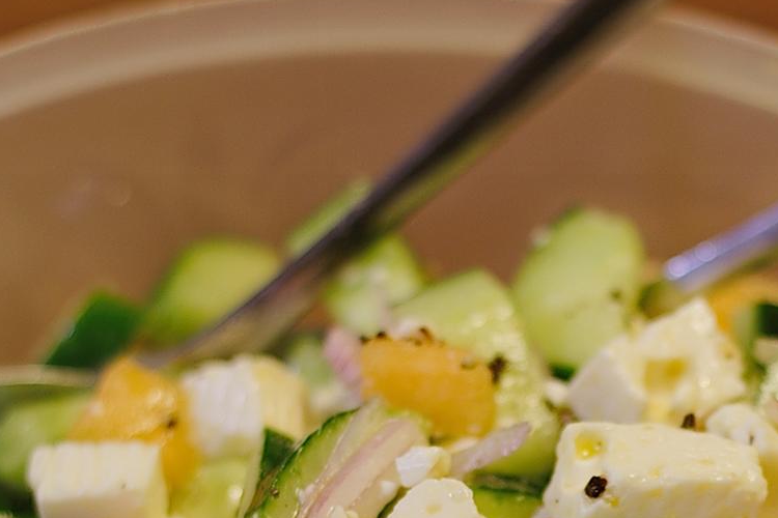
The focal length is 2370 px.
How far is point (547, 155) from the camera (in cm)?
41.0
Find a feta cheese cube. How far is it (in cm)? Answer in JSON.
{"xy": [655, 488], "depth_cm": 31.3}
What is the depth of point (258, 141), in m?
0.406
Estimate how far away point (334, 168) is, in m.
0.413
